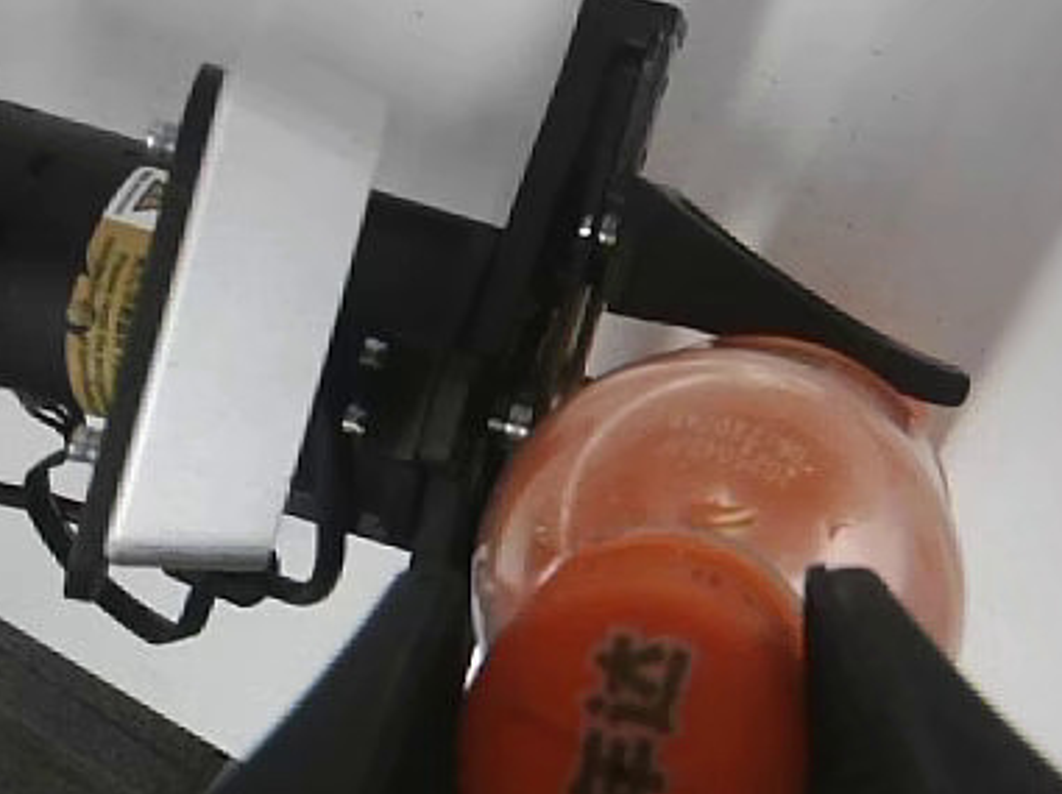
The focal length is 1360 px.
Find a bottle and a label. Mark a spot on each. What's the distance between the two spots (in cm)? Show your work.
Bottle: at (748, 500), depth ≈ 14.6 cm
Label: at (104, 296), depth ≈ 25.0 cm
Difference across the image ≈ 11.4 cm
Depth difference = 25.0 − 14.6 = 10.4 cm
Straight-line distance = √(difference across the image² + depth difference²) = √(11.4² + 10.4²) = 15.4 cm
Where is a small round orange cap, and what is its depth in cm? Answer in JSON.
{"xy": [631, 722], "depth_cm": 10.6}
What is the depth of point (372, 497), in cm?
24.9
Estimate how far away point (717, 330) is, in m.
0.254
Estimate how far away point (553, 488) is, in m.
0.158
